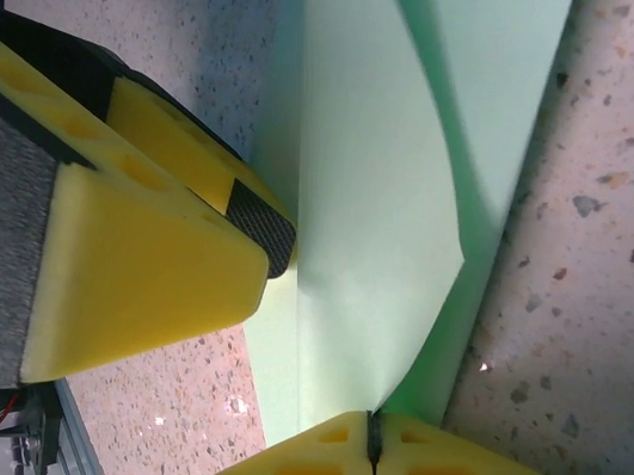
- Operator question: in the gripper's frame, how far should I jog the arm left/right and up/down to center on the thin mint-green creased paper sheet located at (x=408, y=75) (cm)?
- 0.6 cm right, 6.5 cm up
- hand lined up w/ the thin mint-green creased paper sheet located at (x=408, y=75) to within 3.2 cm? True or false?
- false
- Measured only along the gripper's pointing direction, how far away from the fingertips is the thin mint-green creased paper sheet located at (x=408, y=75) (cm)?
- 3.2 cm
